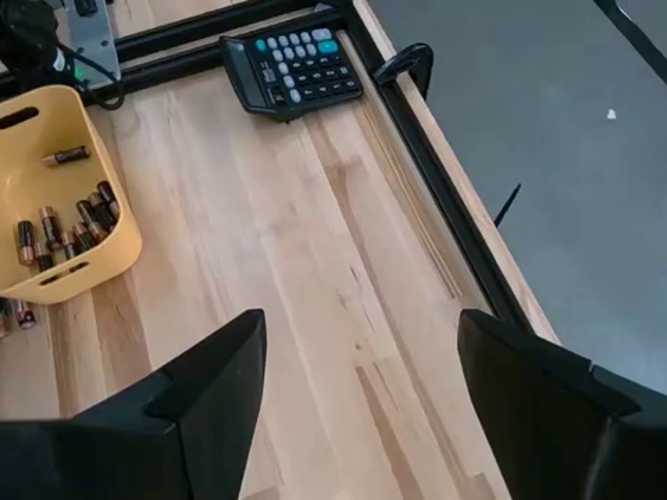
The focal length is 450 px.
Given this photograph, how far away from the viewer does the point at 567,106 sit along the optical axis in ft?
5.110

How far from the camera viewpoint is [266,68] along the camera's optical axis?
0.517 meters

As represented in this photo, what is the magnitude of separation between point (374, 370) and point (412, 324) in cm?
5.6

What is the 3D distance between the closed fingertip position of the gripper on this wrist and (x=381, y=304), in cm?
32.8

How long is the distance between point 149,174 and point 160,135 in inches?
2.08

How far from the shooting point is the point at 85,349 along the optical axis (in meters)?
0.425

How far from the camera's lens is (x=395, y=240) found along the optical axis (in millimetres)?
459

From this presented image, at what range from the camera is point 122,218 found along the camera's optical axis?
396 millimetres

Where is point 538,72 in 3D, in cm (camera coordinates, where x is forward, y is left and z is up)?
(161.8, -73.2, 63.3)

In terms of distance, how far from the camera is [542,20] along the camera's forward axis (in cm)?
171.7

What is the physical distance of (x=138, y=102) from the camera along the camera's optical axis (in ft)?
1.775

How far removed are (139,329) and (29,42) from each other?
311 mm

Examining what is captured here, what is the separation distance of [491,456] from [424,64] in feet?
1.380

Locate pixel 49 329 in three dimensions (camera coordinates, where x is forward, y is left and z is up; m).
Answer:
(0.433, 0.277, -0.078)

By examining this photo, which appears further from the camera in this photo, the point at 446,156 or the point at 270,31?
the point at 270,31

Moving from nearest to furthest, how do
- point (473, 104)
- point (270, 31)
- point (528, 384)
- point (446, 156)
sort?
1. point (528, 384)
2. point (446, 156)
3. point (270, 31)
4. point (473, 104)

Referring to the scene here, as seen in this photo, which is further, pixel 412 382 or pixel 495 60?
pixel 495 60

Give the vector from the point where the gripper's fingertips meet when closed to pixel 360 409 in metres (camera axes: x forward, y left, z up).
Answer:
(0.288, -0.015, -0.121)

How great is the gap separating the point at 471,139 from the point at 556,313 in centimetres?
61.8

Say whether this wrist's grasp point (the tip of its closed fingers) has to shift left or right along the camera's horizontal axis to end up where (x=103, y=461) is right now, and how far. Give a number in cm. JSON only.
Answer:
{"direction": "left", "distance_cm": 3.0}

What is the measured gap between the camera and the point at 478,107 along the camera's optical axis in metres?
1.563

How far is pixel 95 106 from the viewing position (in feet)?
1.773

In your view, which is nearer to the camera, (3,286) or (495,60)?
(3,286)

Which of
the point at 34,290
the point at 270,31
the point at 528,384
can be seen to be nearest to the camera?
the point at 528,384

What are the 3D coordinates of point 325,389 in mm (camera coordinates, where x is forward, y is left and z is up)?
(405, 7, -125)

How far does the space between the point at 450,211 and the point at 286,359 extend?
0.219m

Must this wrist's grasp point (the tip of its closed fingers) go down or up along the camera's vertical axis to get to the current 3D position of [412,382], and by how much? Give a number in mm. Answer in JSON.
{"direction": "down", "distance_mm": 100}
